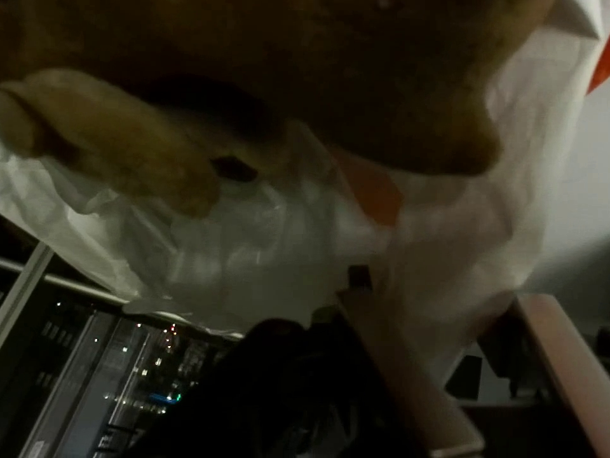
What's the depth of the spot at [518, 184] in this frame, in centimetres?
~10.2 centimetres
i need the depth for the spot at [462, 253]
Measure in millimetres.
~112 millimetres
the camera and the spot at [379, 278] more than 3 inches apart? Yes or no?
Yes
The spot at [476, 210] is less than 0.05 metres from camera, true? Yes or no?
No
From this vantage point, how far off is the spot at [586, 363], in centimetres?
~9.4 centimetres
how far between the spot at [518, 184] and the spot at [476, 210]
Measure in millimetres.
~11 millimetres
